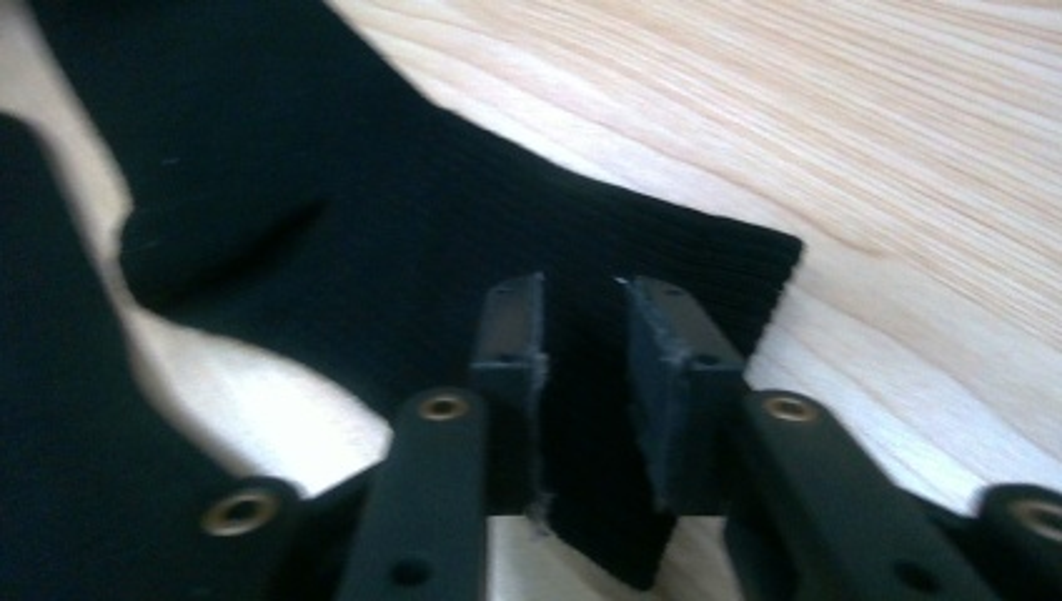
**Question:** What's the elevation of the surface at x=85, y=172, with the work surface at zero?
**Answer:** The surface at x=85, y=172 is 0.0 centimeters above the work surface.

